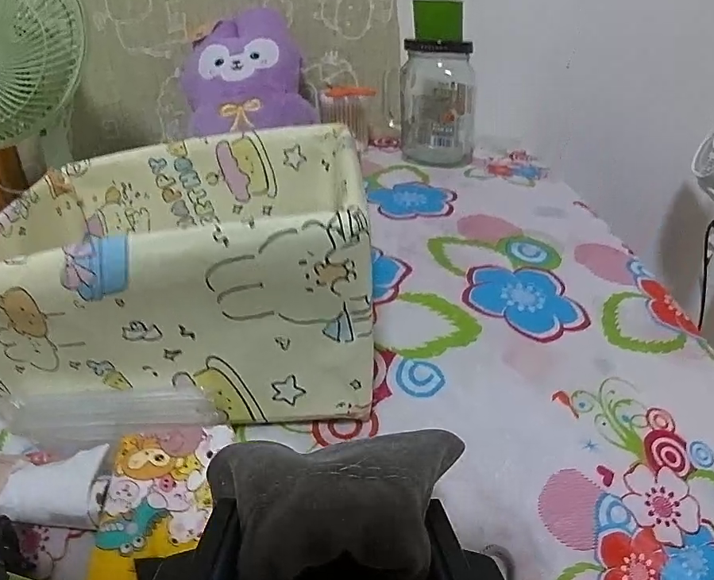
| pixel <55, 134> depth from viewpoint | 480 mm. |
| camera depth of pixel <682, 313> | 286 mm. |
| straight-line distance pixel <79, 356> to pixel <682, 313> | 357 mm. |
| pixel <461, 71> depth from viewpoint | 465 mm. |
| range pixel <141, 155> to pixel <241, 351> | 173 mm. |
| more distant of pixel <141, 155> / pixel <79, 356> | Pixel <141, 155>. |
